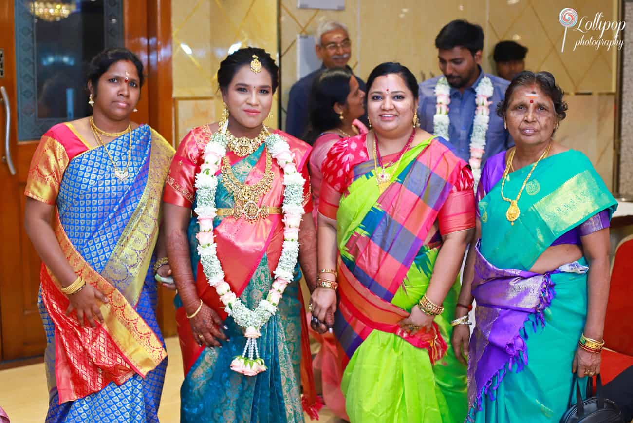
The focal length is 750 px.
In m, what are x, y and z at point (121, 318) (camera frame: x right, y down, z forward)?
(-0.75, 0.41, 2.90)

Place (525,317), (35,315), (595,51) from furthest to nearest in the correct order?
(595,51)
(35,315)
(525,317)

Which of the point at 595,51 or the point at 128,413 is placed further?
the point at 595,51

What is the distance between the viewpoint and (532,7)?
6.34 meters

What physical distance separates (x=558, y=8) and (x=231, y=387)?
197 inches

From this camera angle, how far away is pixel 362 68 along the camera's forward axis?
545 cm

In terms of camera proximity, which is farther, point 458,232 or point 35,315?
point 35,315

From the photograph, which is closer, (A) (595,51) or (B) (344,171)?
(B) (344,171)

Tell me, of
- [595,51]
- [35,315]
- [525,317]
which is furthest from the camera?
[595,51]

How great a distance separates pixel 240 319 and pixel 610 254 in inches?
109

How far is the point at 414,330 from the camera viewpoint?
2.78m

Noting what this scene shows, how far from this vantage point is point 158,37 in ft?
15.1

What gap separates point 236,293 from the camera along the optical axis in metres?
2.83

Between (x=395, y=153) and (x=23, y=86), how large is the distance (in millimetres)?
2582

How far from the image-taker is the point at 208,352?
113 inches

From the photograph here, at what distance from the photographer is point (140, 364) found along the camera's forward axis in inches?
114

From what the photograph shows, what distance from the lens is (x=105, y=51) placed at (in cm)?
290

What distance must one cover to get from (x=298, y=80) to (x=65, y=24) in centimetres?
154

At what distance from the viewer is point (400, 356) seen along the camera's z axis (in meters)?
2.79

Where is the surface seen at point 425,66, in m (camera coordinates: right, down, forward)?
(0.84, -1.12, 5.77)

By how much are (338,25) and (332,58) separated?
240mm

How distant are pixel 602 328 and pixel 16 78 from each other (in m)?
3.45

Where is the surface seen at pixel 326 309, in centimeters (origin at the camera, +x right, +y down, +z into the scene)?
(4, 37, 284)
